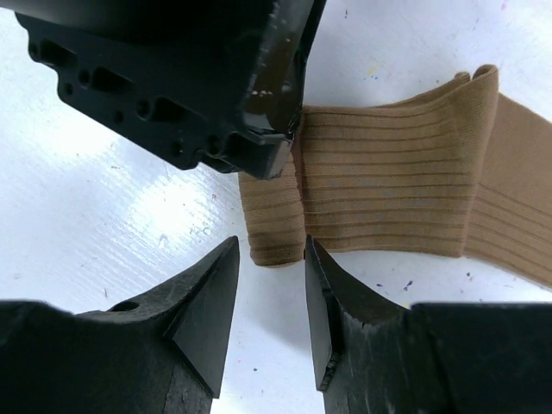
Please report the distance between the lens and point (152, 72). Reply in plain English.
From the lens, point (152, 72) is about 7cm away.
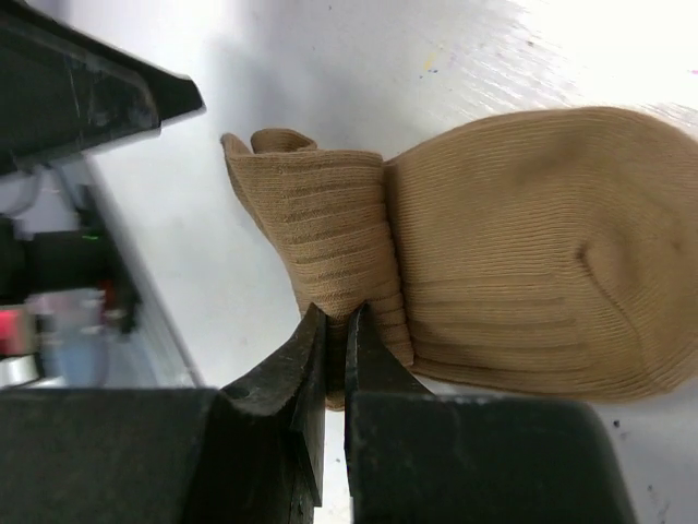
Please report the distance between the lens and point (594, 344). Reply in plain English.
From the lens, point (594, 344) is about 11cm away.
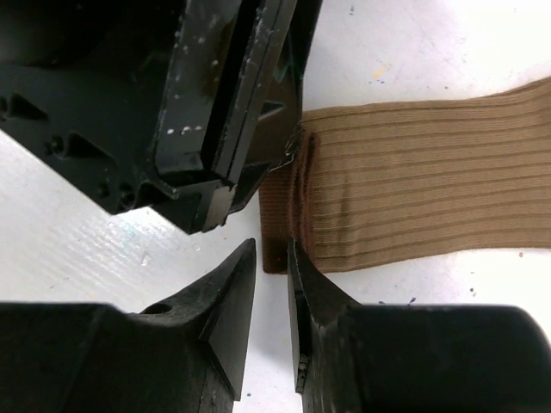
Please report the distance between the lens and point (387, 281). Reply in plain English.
From the lens, point (387, 281) is about 17cm away.
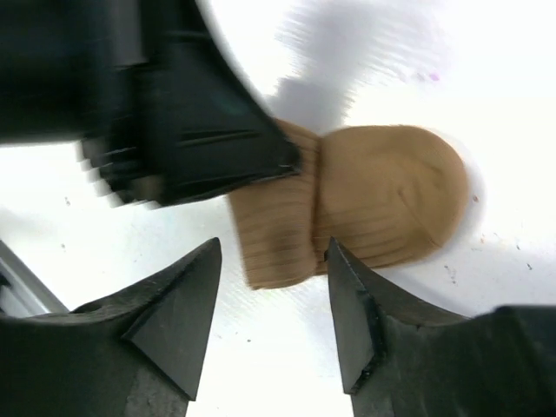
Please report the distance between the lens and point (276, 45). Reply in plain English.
From the lens, point (276, 45) is about 22cm away.
